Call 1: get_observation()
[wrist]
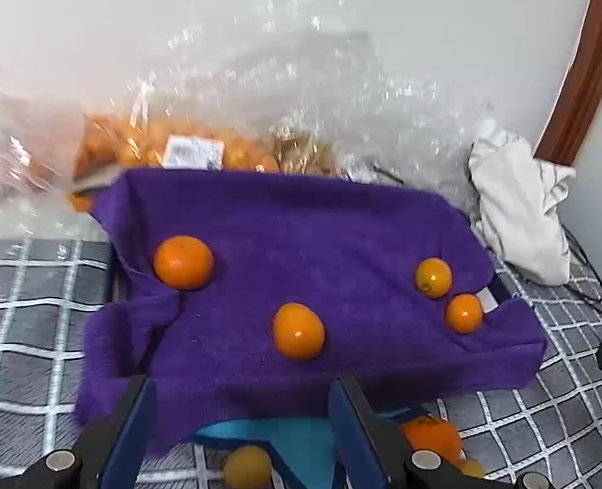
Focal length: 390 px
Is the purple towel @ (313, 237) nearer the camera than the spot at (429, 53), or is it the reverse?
The purple towel @ (313, 237) is closer.
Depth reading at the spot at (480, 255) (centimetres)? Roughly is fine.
Estimated at 36cm.
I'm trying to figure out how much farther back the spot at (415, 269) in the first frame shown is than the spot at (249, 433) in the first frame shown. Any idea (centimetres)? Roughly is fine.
About 15cm.
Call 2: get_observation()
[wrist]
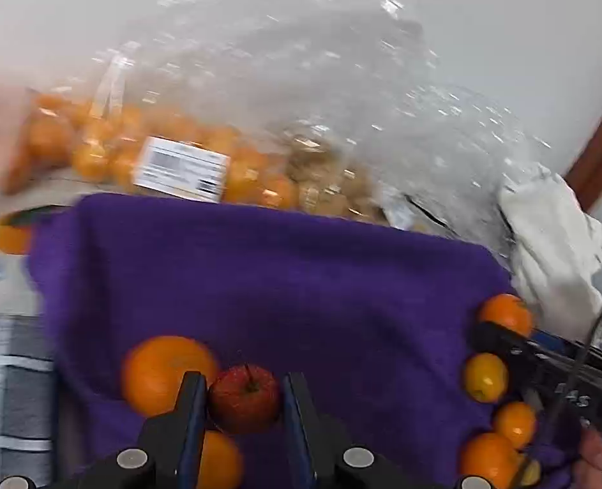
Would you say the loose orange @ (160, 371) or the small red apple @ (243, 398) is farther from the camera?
The loose orange.
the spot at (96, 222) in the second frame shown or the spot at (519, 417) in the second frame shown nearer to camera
the spot at (96, 222) in the second frame shown
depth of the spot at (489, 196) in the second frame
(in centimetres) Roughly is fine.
About 42cm from the camera.
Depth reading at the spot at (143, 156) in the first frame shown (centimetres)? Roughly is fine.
Close to 37cm.
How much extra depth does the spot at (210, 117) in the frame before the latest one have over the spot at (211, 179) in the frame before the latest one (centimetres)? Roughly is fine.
Roughly 7cm.
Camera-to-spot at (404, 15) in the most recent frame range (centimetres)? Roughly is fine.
Looks like 33cm.
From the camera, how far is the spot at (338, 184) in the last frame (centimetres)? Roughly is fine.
Somewhere near 31cm.
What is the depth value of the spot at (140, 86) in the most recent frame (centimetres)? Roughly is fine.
The spot at (140, 86) in the most recent frame sits about 25cm away.
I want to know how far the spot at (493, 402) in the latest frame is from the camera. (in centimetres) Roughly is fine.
The camera is 24cm from the spot at (493, 402) in the latest frame.
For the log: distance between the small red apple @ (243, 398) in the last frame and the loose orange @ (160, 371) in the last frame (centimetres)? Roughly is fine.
The distance is about 6cm.
